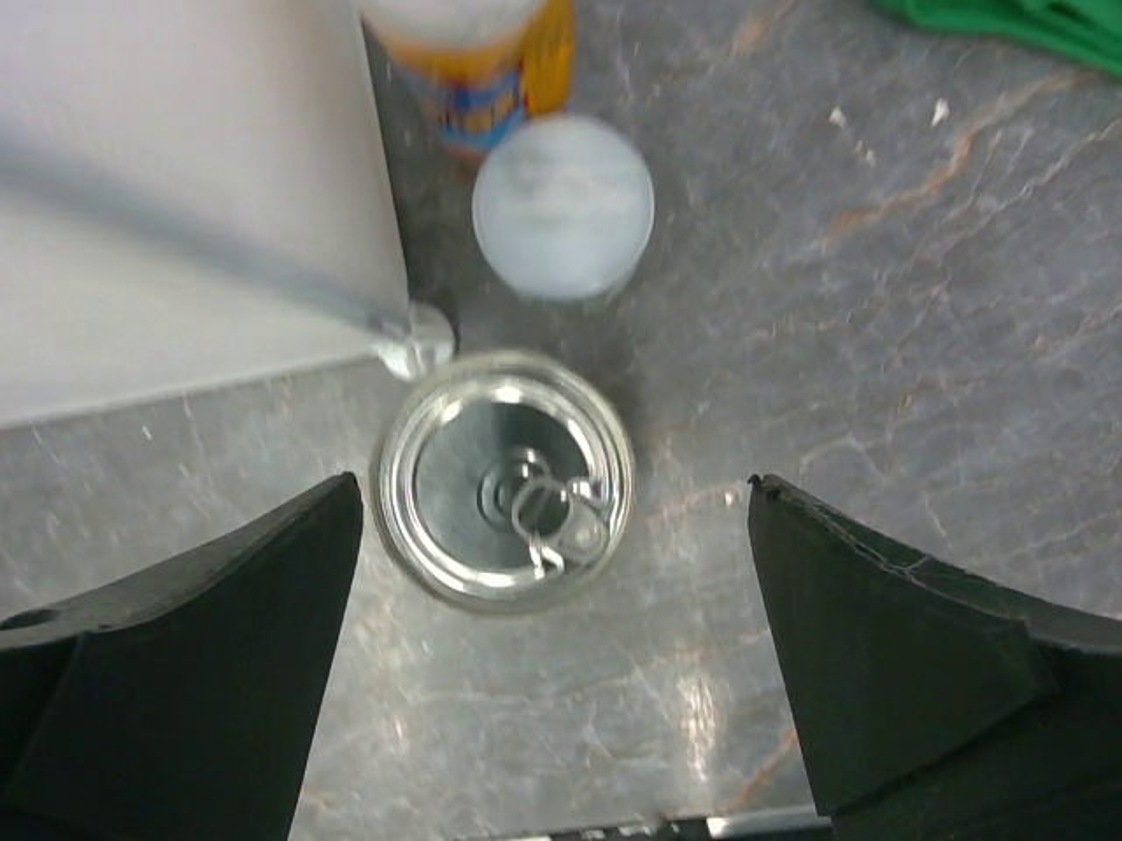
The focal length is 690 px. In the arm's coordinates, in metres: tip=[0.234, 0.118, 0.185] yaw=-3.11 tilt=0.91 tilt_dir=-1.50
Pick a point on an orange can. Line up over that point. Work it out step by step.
Orange can: pixel (484, 65)
Going straight down, the gripper lands at: (567, 477)
Gap right in the image ≈ -0.023 m
Gap up in the image ≈ 0.124 m
Image right, in the arm's axes = (cos(yaw), sin(yaw)) = (cos(-3.11), sin(-3.11)) = (-1.000, -0.032)
Image up, in the arm's axes = (-sin(yaw), cos(yaw)) = (0.032, -1.000)
Move = gap right × image right + gap up × image up = -0.023 × (-1.000, -0.032) + 0.124 × (0.032, -1.000) = (0.027, -0.123) m
New position = tip + move = (0.234, 0.118) + (0.027, -0.123) = (0.261, -0.005) m
Distance to move = √(0.027² + (-0.123)²) = 0.126 m
Lined up to begin with (within 0.02 m)? 0.126 ≥ 0.02, so no
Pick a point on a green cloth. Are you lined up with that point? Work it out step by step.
Green cloth: pixel (1080, 30)
Going straight down, the gripper lands at: (567, 477)
Gap right in the image ≈ 0.222 m
Gap up in the image ≈ 0.190 m
Image right, in the arm's axes = (cos(yaw), sin(yaw)) = (cos(-3.11), sin(-3.11)) = (-1.000, -0.032)
Image up, in the arm's axes = (-sin(yaw), cos(yaw)) = (0.032, -1.000)
Move = gap right × image right + gap up × image up = 0.222 × (-1.000, -0.032) + 0.190 × (0.032, -1.000) = (-0.216, -0.197) m
New position = tip + move = (0.234, 0.118) + (-0.216, -0.197) = (0.018, -0.079) m
Distance to move = √((-0.216)² + (-0.197)²) = 0.292 m
Lined up (within 0.02 m)? 0.292 ≥ 0.02, so no
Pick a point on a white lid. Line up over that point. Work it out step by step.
White lid: pixel (563, 205)
Going straight down, the gripper lands at: (567, 477)
Gap right in the image ≈ -0.002 m
Gap up in the image ≈ 0.099 m
Image right, in the arm's axes = (cos(yaw), sin(yaw)) = (cos(-3.11), sin(-3.11)) = (-1.000, -0.032)
Image up, in the arm's axes = (-sin(yaw), cos(yaw)) = (0.032, -1.000)
Move = gap right × image right + gap up × image up = -0.002 × (-1.000, -0.032) + 0.099 × (0.032, -1.000) = (0.005, -0.099) m
New position = tip + move = (0.234, 0.118) + (0.005, -0.099) = (0.239, 0.019) m
Distance to move = √(0.005² + (-0.099)²) = 0.099 m
Lined up to begin with (within 0.02 m)? 0.099 ≥ 0.02, so no
